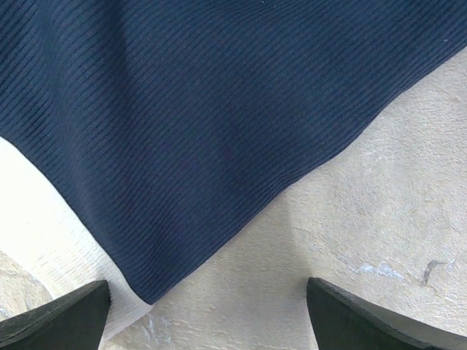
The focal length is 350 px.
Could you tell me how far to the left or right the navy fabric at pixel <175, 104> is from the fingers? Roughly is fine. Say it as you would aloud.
left one centimetre
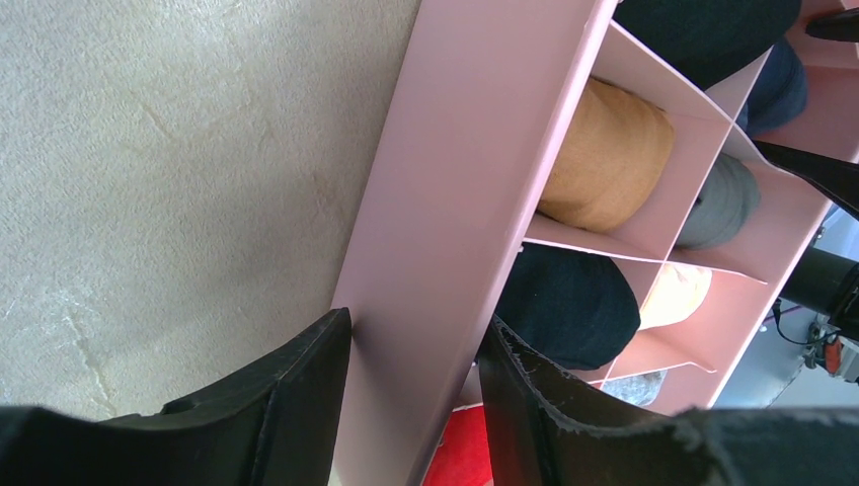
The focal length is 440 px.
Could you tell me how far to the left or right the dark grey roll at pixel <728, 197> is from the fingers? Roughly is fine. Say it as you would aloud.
right fifteen centimetres
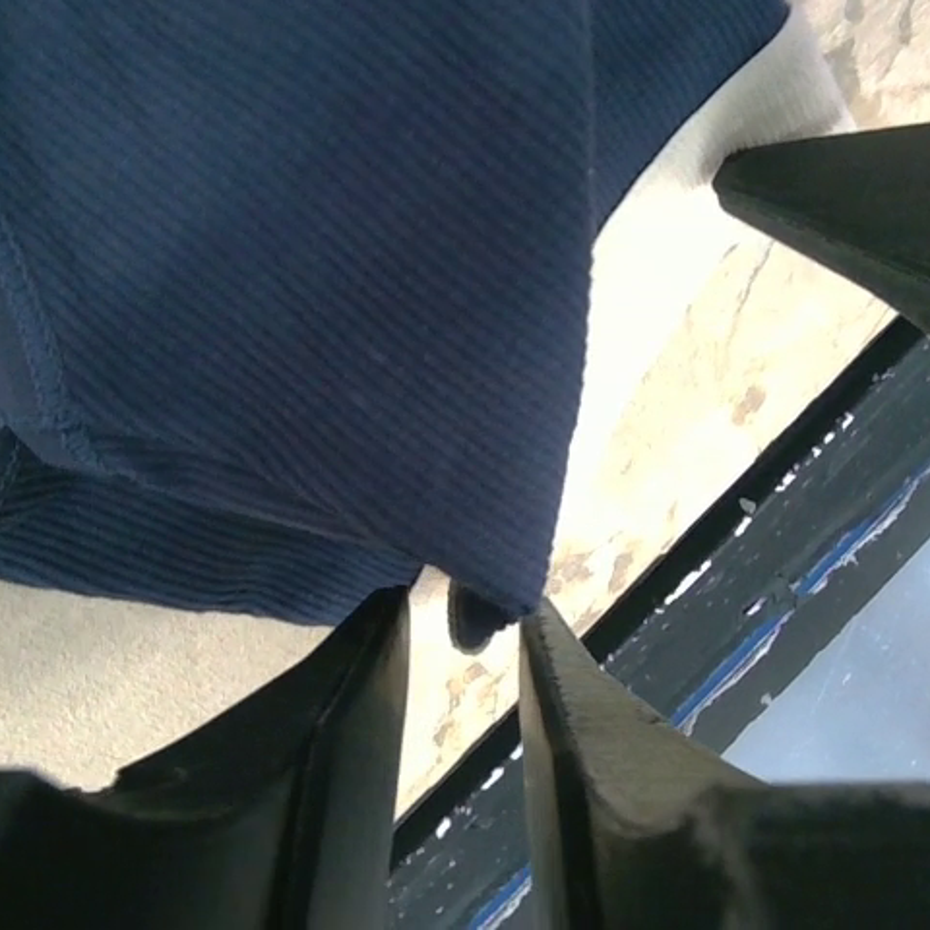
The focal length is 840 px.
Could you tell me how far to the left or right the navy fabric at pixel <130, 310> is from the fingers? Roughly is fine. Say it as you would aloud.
left four centimetres
